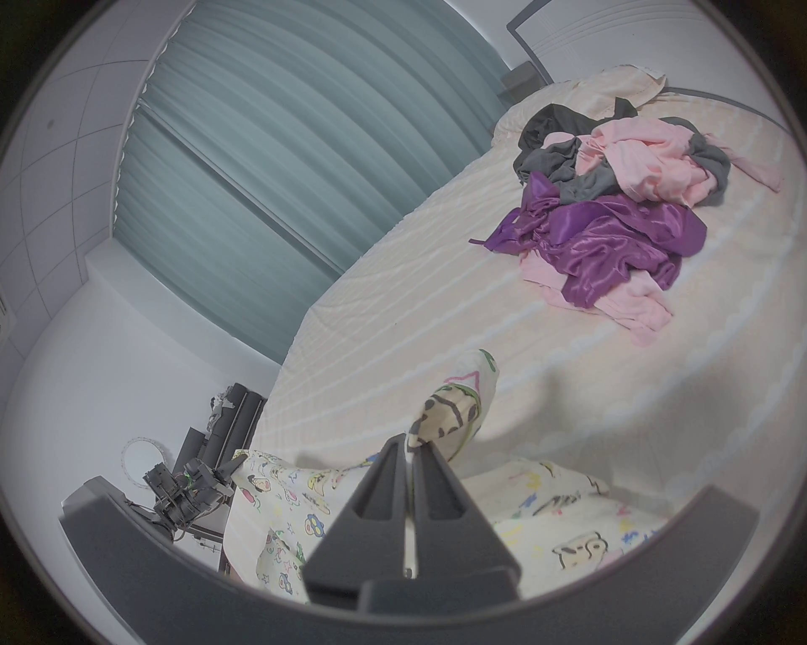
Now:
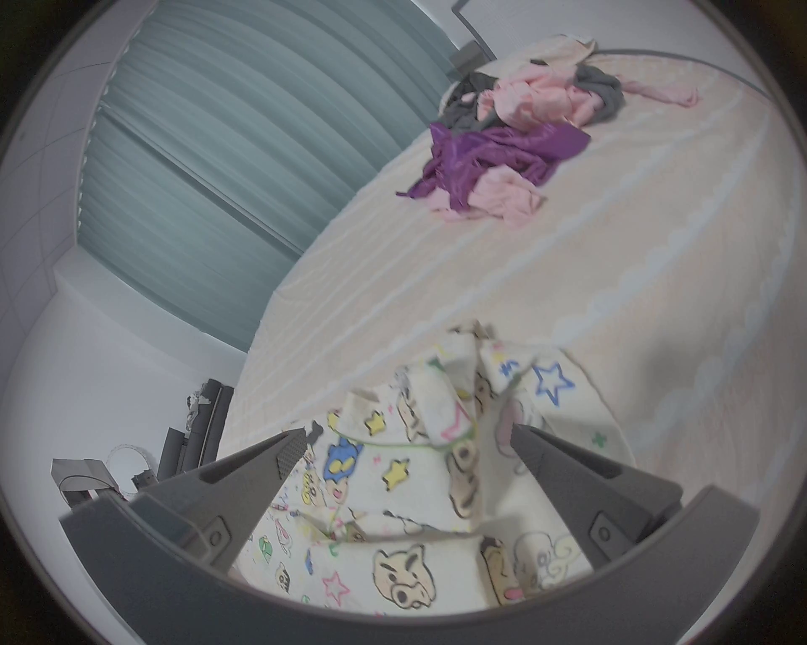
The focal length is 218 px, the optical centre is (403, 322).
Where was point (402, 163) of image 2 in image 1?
[461, 194]
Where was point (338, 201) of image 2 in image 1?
[382, 222]
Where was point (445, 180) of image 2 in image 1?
[552, 255]
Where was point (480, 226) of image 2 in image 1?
[598, 328]
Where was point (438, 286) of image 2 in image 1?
[550, 404]
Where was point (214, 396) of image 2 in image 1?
[239, 401]
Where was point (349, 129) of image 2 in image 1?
[397, 149]
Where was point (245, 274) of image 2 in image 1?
[282, 287]
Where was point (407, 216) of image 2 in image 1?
[487, 274]
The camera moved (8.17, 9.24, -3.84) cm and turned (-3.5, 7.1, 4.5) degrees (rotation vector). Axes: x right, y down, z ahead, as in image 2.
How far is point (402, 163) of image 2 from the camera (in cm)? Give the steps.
Same point in image 1: (461, 194)
Lens distortion: too large to triangulate
Estimated depth ≈ 69.6 cm
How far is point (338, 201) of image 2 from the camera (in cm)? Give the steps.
Same point in image 1: (382, 222)
Lens distortion: too large to triangulate
Estimated depth ≈ 130.2 cm
